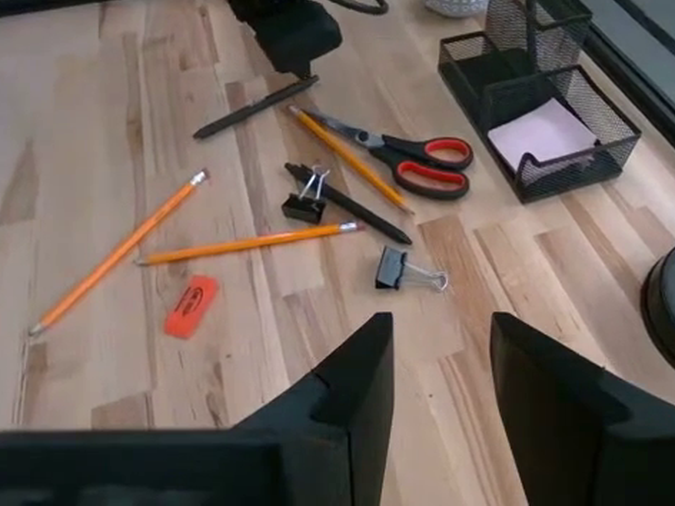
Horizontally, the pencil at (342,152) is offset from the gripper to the left.
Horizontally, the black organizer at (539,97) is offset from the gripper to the right.
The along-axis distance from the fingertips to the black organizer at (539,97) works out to 37.5cm.
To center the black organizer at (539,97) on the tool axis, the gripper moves 11.9cm to the right and 3.6cm up.
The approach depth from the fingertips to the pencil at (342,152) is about 34.4cm.
